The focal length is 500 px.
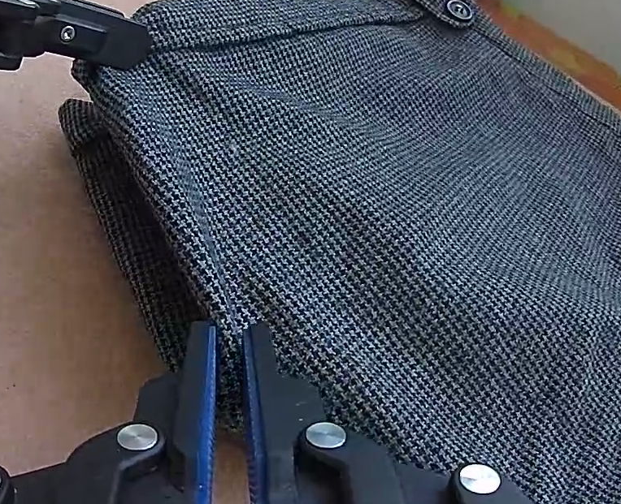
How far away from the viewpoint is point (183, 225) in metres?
0.15

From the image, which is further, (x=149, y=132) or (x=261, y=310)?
(x=149, y=132)

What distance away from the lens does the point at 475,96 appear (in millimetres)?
243

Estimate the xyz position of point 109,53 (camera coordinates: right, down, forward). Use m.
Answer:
(-0.070, -0.070, 0.157)

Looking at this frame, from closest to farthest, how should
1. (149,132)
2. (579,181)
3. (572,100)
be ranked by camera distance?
(149,132)
(579,181)
(572,100)

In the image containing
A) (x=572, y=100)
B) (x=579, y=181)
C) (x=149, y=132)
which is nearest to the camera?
(x=149, y=132)

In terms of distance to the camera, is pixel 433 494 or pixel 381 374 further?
pixel 381 374

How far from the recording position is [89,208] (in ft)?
0.61

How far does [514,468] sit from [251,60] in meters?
0.18

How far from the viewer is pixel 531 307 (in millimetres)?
166

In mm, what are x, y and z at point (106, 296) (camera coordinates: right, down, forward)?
(-72, 17, 168)

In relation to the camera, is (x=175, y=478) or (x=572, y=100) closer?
(x=175, y=478)

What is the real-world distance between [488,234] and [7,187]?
0.20 metres

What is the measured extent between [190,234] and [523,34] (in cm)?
36.0

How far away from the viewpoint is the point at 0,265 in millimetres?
164

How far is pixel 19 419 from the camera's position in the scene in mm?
135

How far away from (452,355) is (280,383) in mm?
71

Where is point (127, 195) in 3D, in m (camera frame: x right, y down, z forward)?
(-0.068, -0.021, 0.179)

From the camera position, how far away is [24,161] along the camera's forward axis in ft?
0.64

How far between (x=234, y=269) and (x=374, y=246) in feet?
0.16

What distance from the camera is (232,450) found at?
0.14 m

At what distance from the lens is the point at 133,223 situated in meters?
0.17

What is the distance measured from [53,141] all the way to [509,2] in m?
0.41
